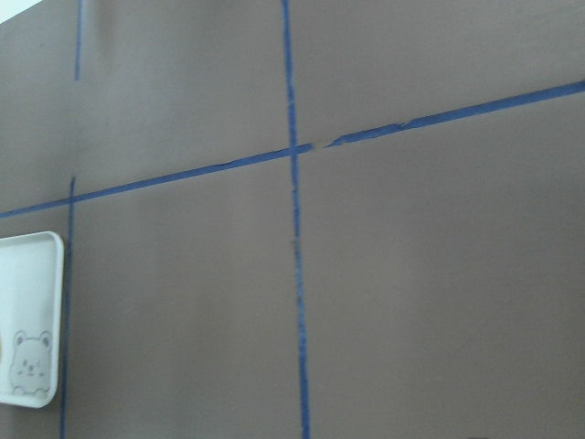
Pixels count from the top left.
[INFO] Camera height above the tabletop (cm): 43.7
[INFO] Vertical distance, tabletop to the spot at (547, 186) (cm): 0.0
